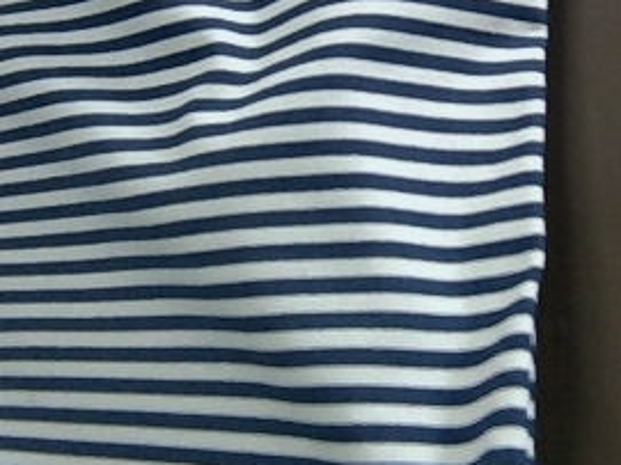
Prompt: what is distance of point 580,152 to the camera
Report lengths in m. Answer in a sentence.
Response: From where the picture was taken, point 580,152 is about 0.232 m away.

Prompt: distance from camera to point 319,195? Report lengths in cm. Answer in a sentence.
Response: In this image, the depth of point 319,195 is roughly 24.0 cm.

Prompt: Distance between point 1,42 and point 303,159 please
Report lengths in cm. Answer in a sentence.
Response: A string stretched from point 1,42 to point 303,159 would measure 8.8 cm.

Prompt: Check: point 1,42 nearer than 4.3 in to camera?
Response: no

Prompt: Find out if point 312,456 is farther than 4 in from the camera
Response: yes

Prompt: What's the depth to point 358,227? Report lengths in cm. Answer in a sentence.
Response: In this image, the depth of point 358,227 is roughly 23.8 cm.

